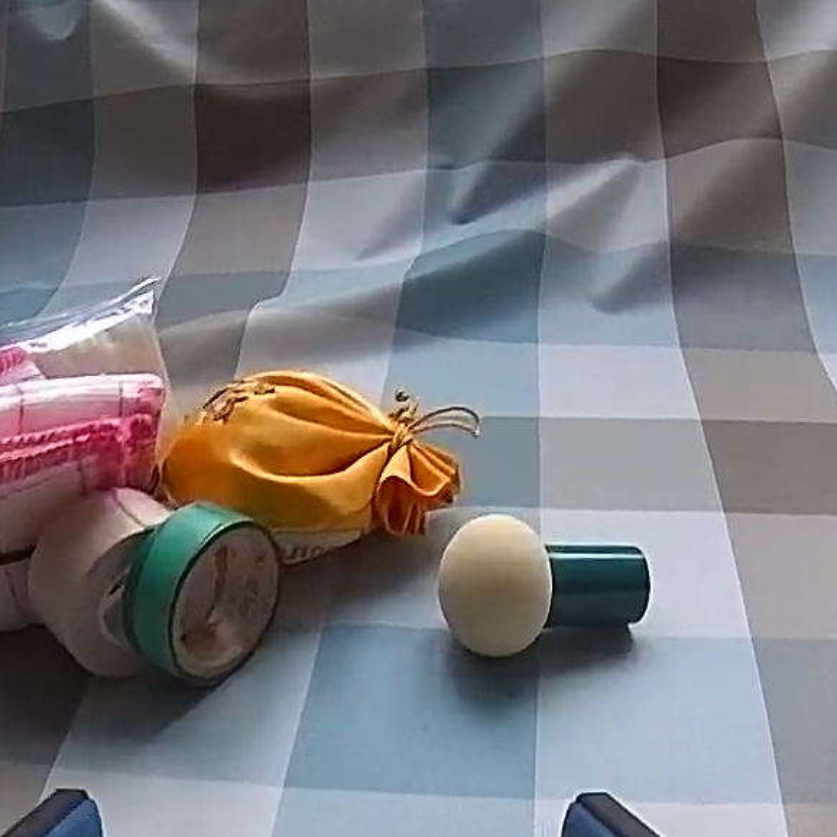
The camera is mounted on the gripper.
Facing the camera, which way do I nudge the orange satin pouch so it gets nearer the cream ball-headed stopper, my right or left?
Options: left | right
left
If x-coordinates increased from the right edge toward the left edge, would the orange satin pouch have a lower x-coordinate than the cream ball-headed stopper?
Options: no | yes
no
